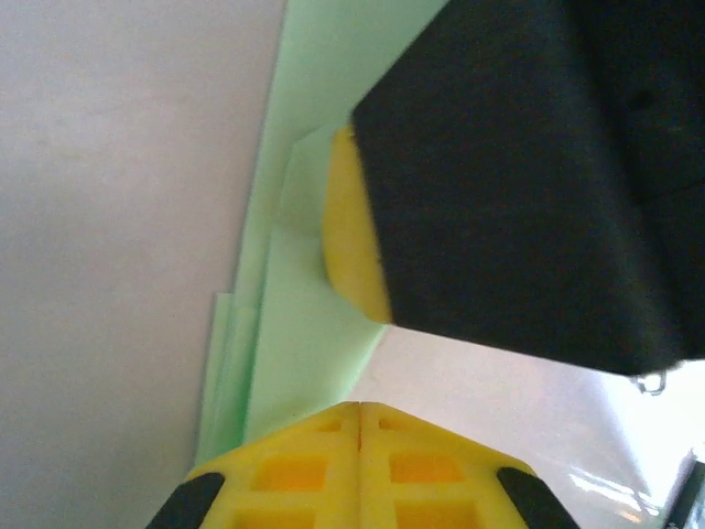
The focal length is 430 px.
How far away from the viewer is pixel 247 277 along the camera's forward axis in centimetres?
9.8

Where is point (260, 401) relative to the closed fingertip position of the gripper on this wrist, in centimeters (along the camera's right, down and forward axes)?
(-2.3, -0.2, 0.8)

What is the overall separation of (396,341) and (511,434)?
8.1cm

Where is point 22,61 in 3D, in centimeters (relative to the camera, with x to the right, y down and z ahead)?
(-5.5, -3.4, 7.1)

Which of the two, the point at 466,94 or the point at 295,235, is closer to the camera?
the point at 466,94

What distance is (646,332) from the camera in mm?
50

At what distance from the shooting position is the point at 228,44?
0.093 m

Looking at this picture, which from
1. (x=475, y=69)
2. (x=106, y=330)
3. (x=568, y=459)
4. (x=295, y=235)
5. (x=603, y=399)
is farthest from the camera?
(x=603, y=399)

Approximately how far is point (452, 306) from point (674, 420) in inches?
13.76

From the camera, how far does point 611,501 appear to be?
0.243 m

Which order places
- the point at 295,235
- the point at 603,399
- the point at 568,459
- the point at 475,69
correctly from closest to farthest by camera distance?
the point at 475,69 → the point at 295,235 → the point at 568,459 → the point at 603,399

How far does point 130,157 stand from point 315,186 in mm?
42

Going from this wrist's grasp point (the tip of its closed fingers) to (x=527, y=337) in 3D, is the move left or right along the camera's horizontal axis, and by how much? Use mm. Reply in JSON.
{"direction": "right", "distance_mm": 21}

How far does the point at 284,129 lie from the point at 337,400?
7.1 centimetres

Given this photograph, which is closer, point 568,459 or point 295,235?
point 295,235

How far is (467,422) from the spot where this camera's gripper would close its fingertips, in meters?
0.075

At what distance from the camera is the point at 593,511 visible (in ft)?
0.744

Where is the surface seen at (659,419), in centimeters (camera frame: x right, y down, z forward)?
(20.8, 10.6, 29.1)

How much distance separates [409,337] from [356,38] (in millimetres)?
86

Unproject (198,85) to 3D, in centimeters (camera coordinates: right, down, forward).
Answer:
(-3.2, -3.7, 8.9)

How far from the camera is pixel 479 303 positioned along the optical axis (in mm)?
61

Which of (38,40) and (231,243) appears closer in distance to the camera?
(38,40)

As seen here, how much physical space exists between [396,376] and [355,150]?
0.077 metres

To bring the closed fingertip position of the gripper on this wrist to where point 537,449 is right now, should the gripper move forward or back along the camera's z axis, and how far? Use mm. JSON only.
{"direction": "forward", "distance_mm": 93}

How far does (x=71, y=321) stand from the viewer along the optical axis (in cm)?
7.7

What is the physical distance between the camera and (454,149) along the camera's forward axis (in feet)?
0.204

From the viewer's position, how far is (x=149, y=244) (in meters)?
0.085
